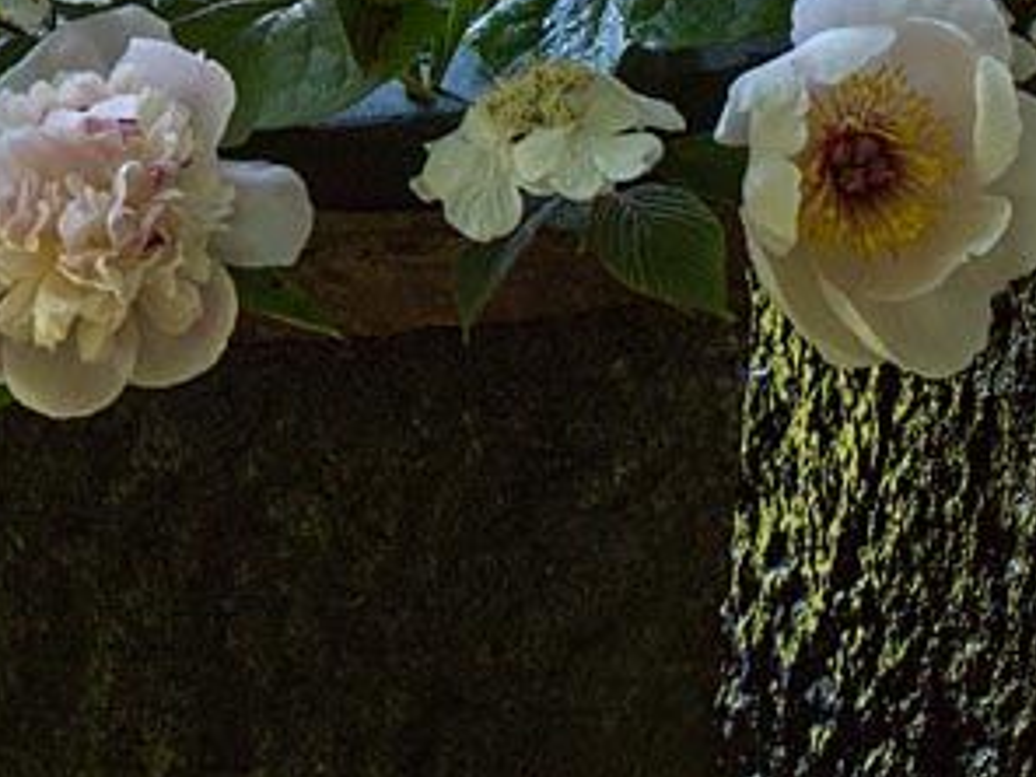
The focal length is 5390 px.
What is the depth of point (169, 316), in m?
1.48
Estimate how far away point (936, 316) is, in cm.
154.8
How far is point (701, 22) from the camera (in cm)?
155.4
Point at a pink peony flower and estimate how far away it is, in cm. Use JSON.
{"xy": [99, 218], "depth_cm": 146.3}
